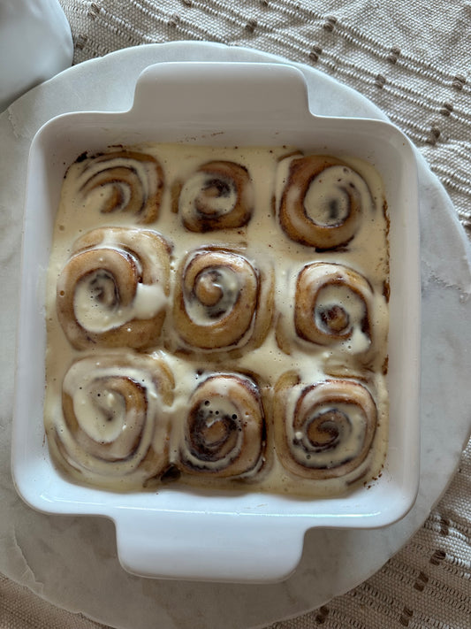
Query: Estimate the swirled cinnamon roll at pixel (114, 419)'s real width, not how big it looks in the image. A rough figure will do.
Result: The real-world width of the swirled cinnamon roll at pixel (114, 419) is close to 3 inches.
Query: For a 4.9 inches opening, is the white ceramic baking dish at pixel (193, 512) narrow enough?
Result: nope
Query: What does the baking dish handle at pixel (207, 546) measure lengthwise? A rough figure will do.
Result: The length of the baking dish handle at pixel (207, 546) is about 4 inches.
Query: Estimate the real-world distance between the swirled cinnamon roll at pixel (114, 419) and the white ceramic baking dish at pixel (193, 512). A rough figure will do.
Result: As the crow flies, the swirled cinnamon roll at pixel (114, 419) to the white ceramic baking dish at pixel (193, 512) is 3 inches.
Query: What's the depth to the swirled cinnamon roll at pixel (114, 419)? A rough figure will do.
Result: The distance from the camera to the swirled cinnamon roll at pixel (114, 419) is 24 inches.
